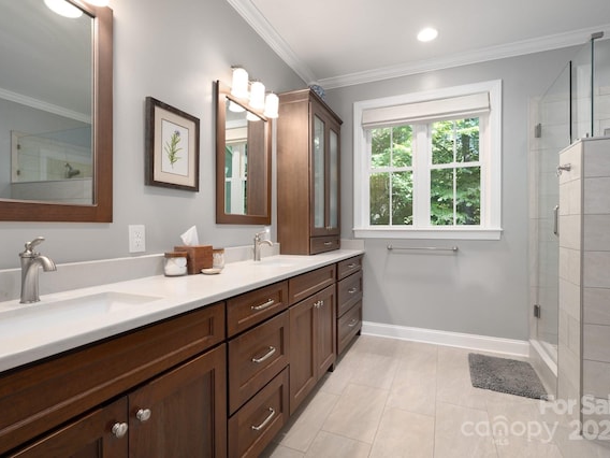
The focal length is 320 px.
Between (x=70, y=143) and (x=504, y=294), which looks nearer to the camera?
(x=70, y=143)

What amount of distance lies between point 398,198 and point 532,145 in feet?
3.75

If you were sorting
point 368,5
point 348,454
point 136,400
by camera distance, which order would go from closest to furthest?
point 136,400, point 348,454, point 368,5

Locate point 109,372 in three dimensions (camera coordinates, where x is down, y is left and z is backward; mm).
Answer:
(340, 465, -762)

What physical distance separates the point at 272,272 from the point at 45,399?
101cm

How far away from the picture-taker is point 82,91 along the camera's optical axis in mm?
1256

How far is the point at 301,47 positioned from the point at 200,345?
259 cm

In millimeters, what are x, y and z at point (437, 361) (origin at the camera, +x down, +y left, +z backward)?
(1058, -1058, -2543)

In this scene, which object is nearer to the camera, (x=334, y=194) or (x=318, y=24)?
(x=318, y=24)

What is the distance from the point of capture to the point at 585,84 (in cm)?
182

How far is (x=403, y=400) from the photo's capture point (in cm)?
197

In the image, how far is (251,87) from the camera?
222cm

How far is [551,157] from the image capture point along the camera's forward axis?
2242mm

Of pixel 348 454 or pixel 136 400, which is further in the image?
pixel 348 454

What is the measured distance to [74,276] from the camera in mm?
1182

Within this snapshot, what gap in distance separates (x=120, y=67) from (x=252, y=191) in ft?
3.67

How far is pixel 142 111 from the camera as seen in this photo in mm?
1493

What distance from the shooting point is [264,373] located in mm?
1380

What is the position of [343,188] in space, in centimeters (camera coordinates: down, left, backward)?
(-41, -39, -329)

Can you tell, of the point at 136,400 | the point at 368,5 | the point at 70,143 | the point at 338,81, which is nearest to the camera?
the point at 136,400

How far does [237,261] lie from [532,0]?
2651mm

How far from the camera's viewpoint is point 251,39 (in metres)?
2.34

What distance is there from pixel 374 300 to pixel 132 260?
233cm
